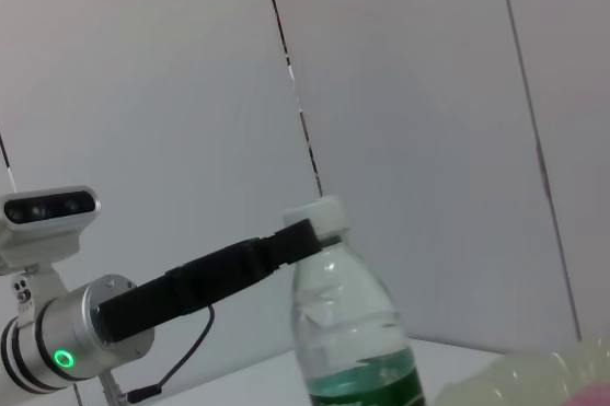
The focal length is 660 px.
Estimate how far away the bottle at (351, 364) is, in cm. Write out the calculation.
Actual size: about 5.7 cm
Endpoints: (305, 379), (408, 347)
Size in the image = sqrt((408 - 305)^2 + (379 - 347)^2) = 108 px
Distance from the camera = focal length * actual size / size in the image = 660 * 5.7 / 108 = 34.8 cm
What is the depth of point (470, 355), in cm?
75.4
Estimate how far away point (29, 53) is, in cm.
82.0
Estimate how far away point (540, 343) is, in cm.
67.5
